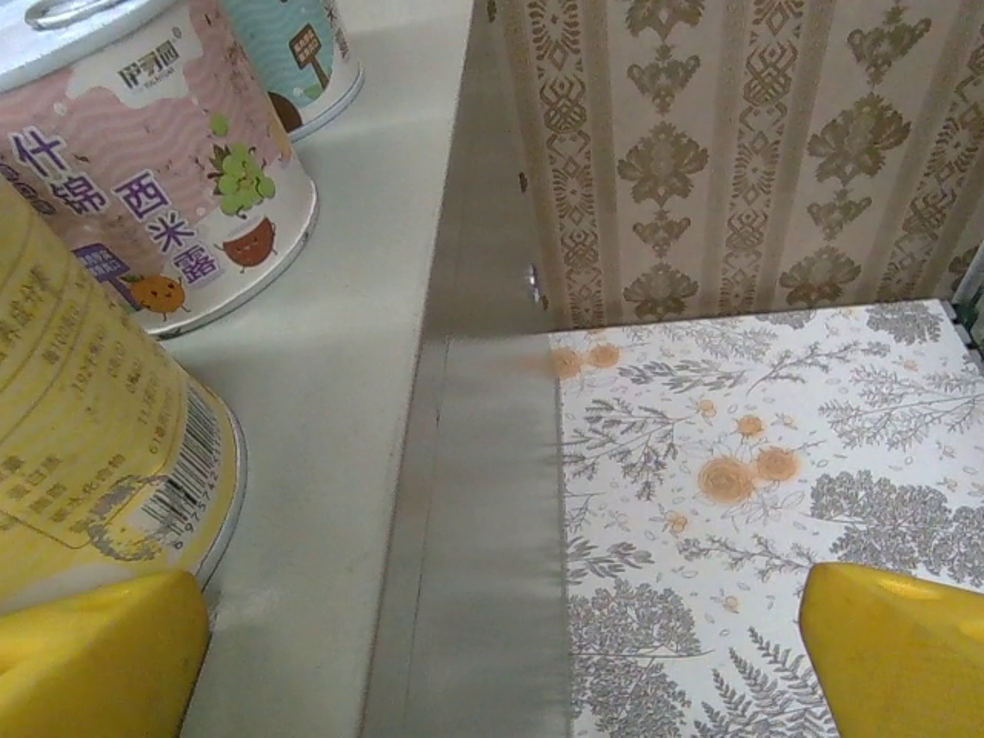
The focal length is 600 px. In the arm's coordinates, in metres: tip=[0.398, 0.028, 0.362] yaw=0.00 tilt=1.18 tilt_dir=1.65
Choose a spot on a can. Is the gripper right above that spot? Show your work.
Can: pixel (145, 142)
Going straight down, the gripper lands: below the image
Offset right in the image ≈ -0.061 m
Offset up in the image ≈ 0.076 m
Image right, in the arm's axes = (cos(yaw), sin(yaw)) = (cos(0.00), sin(0.00)) = (1.000, 0.000)
Image up, in the arm's axes = (-sin(yaw), cos(yaw)) = (0.000, 1.000)
Move = offset right · image right + offset up · image up = -0.061 · (1.000, 0.000) + 0.076 · (0.000, 1.000) = (-0.061, 0.076) m
New position = tip + move = (0.398, 0.028) + (-0.061, 0.076) = (0.337, 0.104) m
Length of the move = √((-0.061)² + 0.076²) = 0.097 m
Lined up (within 0.02 m)? 0.097 ≥ 0.02, so no
